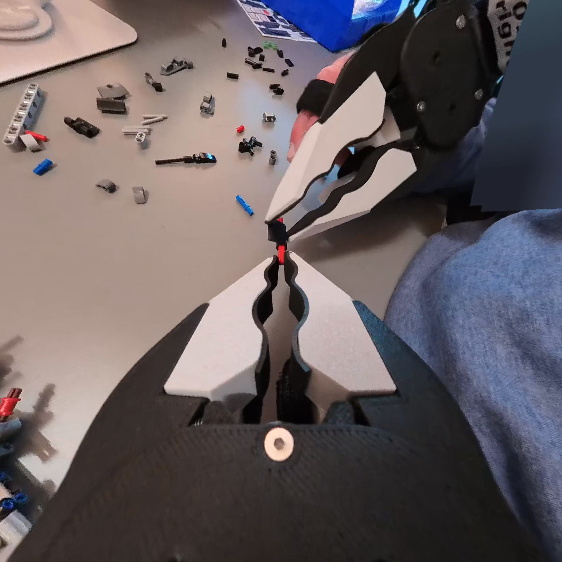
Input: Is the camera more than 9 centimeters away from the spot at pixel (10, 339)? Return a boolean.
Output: True
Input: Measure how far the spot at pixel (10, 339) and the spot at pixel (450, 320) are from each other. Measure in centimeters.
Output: 28.5 centimeters
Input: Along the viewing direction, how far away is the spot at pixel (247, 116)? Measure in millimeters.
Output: Roughly 299 millimeters from the viewpoint.
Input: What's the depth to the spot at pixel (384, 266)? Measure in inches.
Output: 9.8 inches from the camera.
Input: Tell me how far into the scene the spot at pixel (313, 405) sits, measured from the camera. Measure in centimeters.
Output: Close to 17.1 centimeters.
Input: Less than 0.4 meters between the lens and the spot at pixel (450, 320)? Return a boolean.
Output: True
